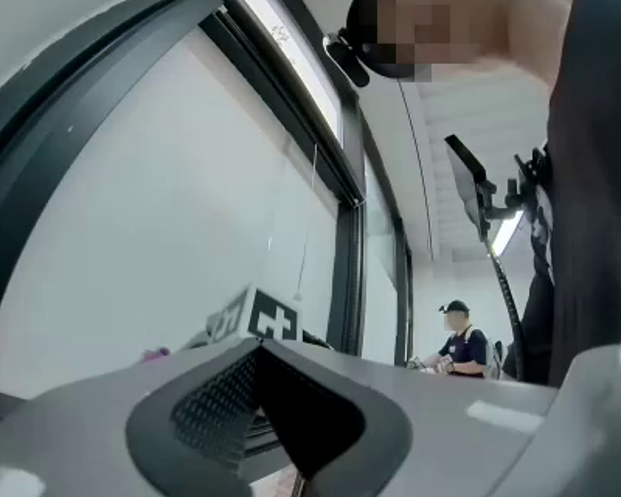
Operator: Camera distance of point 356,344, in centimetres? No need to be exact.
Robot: 78 centimetres
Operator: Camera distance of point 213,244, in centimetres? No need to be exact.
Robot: 39 centimetres
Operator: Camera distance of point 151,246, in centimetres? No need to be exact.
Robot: 28 centimetres
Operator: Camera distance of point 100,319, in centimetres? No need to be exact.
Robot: 20 centimetres
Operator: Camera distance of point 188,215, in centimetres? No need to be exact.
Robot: 34 centimetres
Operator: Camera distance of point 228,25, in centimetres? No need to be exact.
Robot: 37 centimetres
